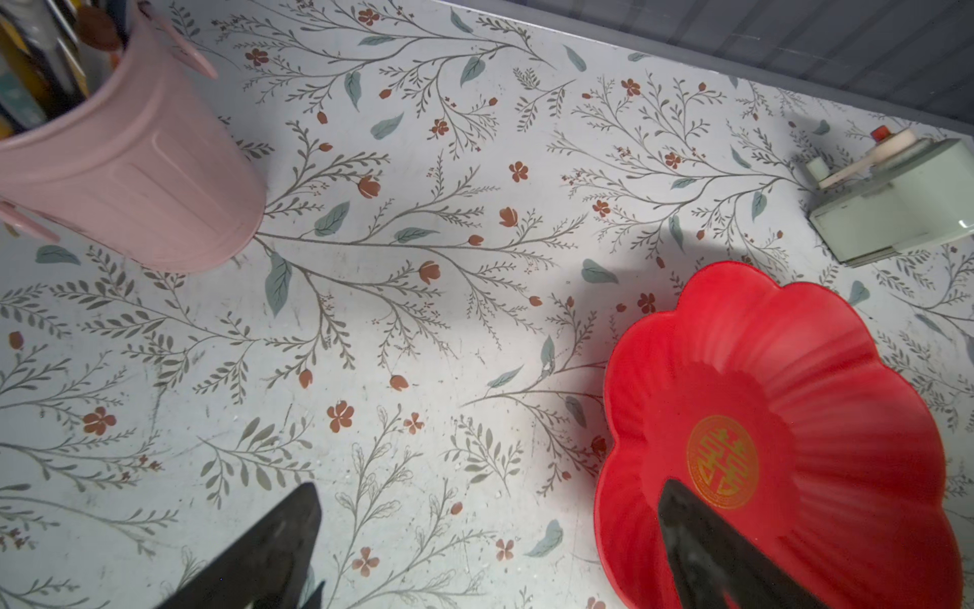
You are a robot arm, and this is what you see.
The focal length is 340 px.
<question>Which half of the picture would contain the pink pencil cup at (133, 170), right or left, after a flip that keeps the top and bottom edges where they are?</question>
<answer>Right</answer>
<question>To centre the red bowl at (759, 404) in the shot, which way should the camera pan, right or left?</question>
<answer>Right</answer>
